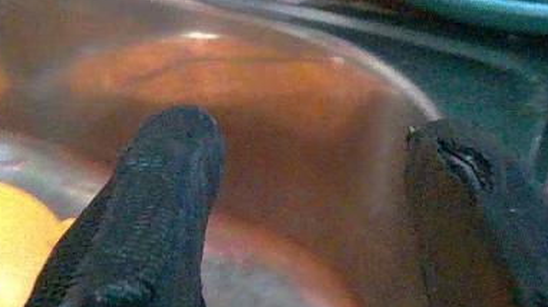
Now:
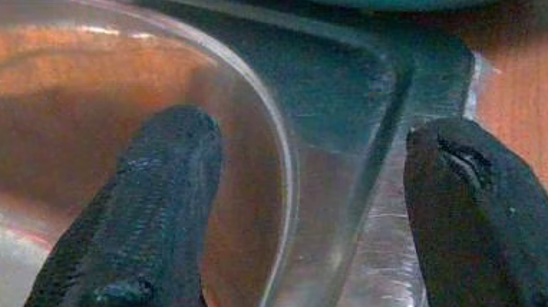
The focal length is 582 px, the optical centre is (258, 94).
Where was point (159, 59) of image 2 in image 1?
[315, 72]
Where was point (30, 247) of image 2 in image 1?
hidden
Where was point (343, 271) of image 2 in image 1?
hidden
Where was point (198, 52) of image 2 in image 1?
[358, 68]
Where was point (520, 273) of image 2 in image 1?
on the gripper
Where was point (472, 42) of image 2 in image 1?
out of view
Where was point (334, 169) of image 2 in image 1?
hidden
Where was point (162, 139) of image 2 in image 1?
on the gripper
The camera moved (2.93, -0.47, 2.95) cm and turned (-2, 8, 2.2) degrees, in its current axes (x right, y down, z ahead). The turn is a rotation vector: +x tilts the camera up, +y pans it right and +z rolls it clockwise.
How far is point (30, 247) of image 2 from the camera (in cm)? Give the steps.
Match in image 1: hidden, so can't triangulate
Depth by eye ≈ 31.6 cm
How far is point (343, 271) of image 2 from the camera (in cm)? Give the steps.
Match in image 1: hidden, so can't triangulate
Depth by eye ≈ 12.8 cm
